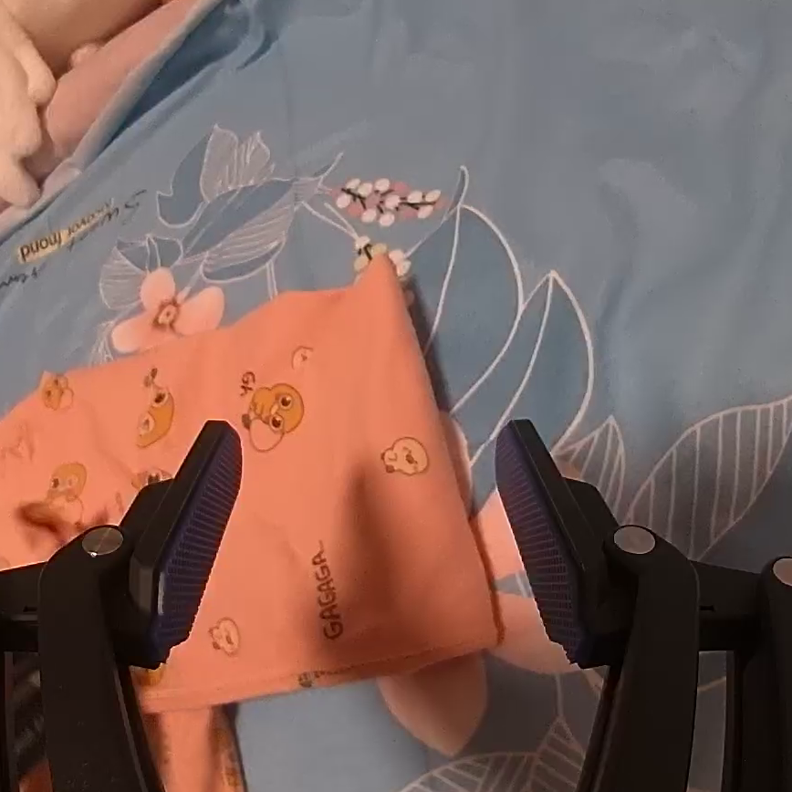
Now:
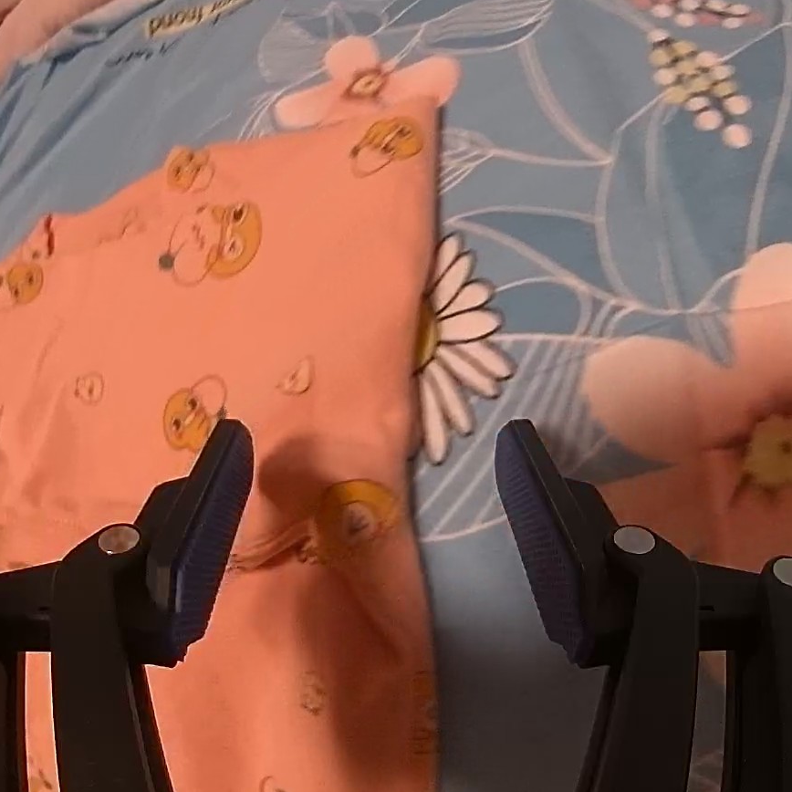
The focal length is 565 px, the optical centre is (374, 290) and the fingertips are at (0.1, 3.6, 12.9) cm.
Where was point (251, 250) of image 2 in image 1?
[97, 463]
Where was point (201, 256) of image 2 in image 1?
[69, 469]
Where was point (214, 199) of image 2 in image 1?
[74, 418]
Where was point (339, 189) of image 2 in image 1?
[149, 410]
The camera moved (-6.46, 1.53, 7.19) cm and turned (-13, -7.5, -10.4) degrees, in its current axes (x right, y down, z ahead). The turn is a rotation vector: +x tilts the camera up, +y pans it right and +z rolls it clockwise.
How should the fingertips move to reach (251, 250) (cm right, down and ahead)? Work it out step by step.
In image 1: (97, 463)
Lens distortion: too large to triangulate
Estimated depth ≈ 19.5 cm
Right of the camera = (x - centre x) × depth / focal length = (251 - 374) × 19.5 / 565 = -4.2 cm
Down from the camera = (y - centre y) × depth / focal length = (250 - 290) × 19.5 / 565 = -1.4 cm
Offset = (right, down, depth) - fingertips = (-4.2, -1.4, 19.5) - (0.1, 3.6, 12.9) = (-4.3, -5.0, 6.6) cm
Between the fingers? no
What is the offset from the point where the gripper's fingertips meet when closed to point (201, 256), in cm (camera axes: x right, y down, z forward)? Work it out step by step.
In image 1: (69, 469)
Lens distortion: too large to triangulate
Estimated depth ≈ 20.9 cm
Right of the camera ≈ -6.6 cm
Down from the camera ≈ -1.3 cm
Offset = (right, down, depth) - fingertips = (-6.6, -1.3, 20.9) - (0.1, 3.6, 12.9) = (-6.7, -4.9, 8.0) cm
Between the fingers? no
